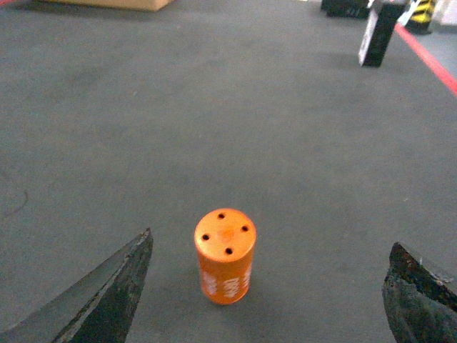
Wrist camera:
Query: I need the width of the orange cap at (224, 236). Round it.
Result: The real-world width of the orange cap at (224, 236) is close to 4 centimetres.
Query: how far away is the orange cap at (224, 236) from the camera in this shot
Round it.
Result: The camera sees the orange cap at (224, 236) at a depth of 21 centimetres.
